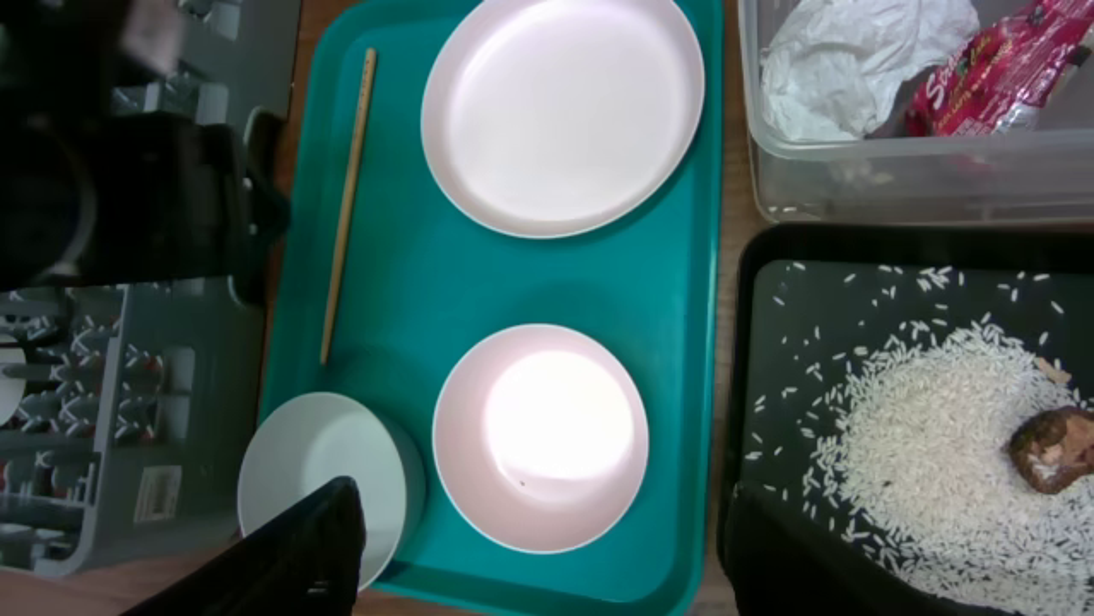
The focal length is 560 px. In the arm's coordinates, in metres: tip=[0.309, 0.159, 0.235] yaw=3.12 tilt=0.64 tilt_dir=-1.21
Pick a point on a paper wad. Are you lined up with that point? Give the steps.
Paper wad: pixel (855, 71)
Going straight down, the gripper lands at: (655, 427)
Gap right in the image: about 0.109 m
Gap up in the image: about 0.182 m
Image right, in the arm's axes = (cos(yaw), sin(yaw)) = (cos(3.12), sin(3.12)) = (-1.000, 0.022)
Image up, in the arm's axes = (-sin(yaw), cos(yaw)) = (-0.022, -1.000)
Move = gap right * image right + gap up * image up = 0.109 * (-1.000, 0.022) + 0.182 * (-0.022, -1.000) = (-0.113, -0.180) m
Target = tip + move = (0.309, 0.159) + (-0.113, -0.180) = (0.196, -0.021) m
Distance to move = sqrt((-0.113)^2 + (-0.180)^2) = 0.213 m
Lined up (within 0.02 m)? 0.213 >= 0.02, so no
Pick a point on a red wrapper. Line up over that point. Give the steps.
Red wrapper: pixel (1009, 77)
Going straight down, the gripper lands at: (655, 427)
Gap right in the image: about 0.185 m
Gap up in the image: about 0.180 m
Image right, in the arm's axes = (cos(yaw), sin(yaw)) = (cos(3.12), sin(3.12)) = (-1.000, 0.022)
Image up, in the arm's axes = (-sin(yaw), cos(yaw)) = (-0.022, -1.000)
Move = gap right * image right + gap up * image up = 0.185 * (-1.000, 0.022) + 0.180 * (-0.022, -1.000) = (-0.189, -0.176) m
Target = tip + move = (0.309, 0.159) + (-0.189, -0.176) = (0.120, -0.017) m
Distance to move = sqrt((-0.189)^2 + (-0.176)^2) = 0.258 m
Lined up before the move (within 0.02 m)? 0.258 >= 0.02, so no
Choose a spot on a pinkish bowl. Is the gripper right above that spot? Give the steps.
Pinkish bowl: pixel (542, 435)
Going straight down, the gripper lands at: (655, 427)
Gap right in the image: about -0.066 m
Gap up in the image: about -0.005 m
Image right, in the arm's axes = (cos(yaw), sin(yaw)) = (cos(3.12), sin(3.12)) = (-1.000, 0.022)
Image up, in the arm's axes = (-sin(yaw), cos(yaw)) = (-0.022, -1.000)
Move = gap right * image right + gap up * image up = -0.066 * (-1.000, 0.022) + (-0.005) * (-0.022, -1.000) = (0.066, 0.004) m
Target = tip + move = (0.309, 0.159) + (0.066, 0.004) = (0.375, 0.163) m
Distance to move = sqrt(0.066^2 + 0.004^2) = 0.066 m
Lined up (within 0.02 m)? 0.066 >= 0.02, so no
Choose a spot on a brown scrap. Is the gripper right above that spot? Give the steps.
Brown scrap: pixel (1052, 449)
Going straight down, the gripper lands at: (655, 427)
Gap right in the image: about 0.180 m
Gap up in the image: about -0.005 m
Image right, in the arm's axes = (cos(yaw), sin(yaw)) = (cos(3.12), sin(3.12)) = (-1.000, 0.022)
Image up, in the arm's axes = (-sin(yaw), cos(yaw)) = (-0.022, -1.000)
Move = gap right * image right + gap up * image up = 0.180 * (-1.000, 0.022) + (-0.005) * (-0.022, -1.000) = (-0.180, 0.009) m
Target = tip + move = (0.309, 0.159) + (-0.180, 0.009) = (0.129, 0.168) m
Distance to move = sqrt((-0.180)^2 + 0.009^2) = 0.180 m
Lined up (within 0.02 m)? 0.180 >= 0.02, so no
